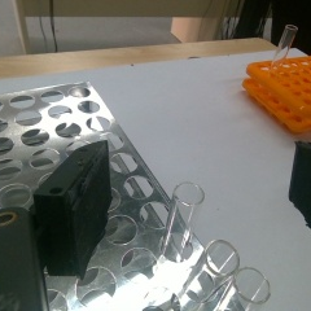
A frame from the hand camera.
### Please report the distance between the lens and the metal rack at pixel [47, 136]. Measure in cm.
20.6 centimetres

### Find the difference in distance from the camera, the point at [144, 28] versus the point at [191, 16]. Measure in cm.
64.4 centimetres

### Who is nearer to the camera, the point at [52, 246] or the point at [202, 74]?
The point at [52, 246]

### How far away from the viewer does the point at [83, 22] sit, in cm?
222.4 centimetres

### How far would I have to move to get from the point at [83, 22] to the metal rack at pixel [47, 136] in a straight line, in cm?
231.7 centimetres

